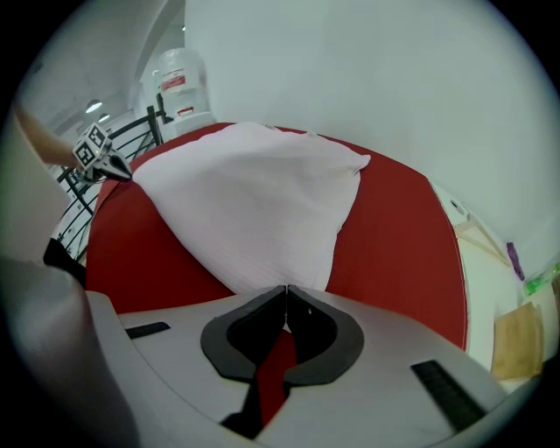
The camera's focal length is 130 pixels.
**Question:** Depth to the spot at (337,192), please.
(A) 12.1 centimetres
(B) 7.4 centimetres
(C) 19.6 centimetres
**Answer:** (C) 19.6 centimetres

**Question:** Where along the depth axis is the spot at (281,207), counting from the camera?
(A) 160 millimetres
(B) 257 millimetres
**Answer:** (A) 160 millimetres

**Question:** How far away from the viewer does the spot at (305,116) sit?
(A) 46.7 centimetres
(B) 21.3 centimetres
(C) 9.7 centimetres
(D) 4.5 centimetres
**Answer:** (A) 46.7 centimetres

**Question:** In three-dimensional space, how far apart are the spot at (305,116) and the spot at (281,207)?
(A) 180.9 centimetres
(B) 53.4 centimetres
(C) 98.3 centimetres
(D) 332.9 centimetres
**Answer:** (B) 53.4 centimetres

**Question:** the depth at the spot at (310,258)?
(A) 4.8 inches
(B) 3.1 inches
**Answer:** (A) 4.8 inches

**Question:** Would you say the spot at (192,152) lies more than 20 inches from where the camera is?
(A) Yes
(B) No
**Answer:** (B) No

